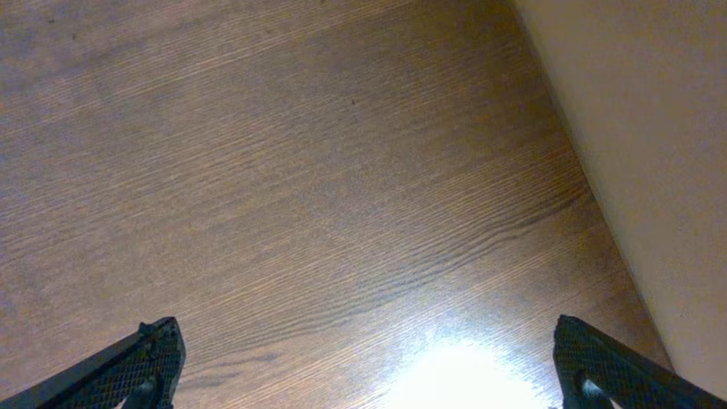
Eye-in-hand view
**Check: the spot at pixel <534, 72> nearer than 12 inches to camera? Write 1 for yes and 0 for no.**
0

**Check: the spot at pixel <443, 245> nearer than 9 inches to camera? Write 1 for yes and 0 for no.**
0

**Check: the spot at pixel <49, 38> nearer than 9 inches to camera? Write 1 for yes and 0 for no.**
0

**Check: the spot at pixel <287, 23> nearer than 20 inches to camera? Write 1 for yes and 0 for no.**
1

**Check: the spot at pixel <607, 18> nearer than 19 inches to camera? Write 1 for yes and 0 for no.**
1

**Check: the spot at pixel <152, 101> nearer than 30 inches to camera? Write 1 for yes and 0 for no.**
1

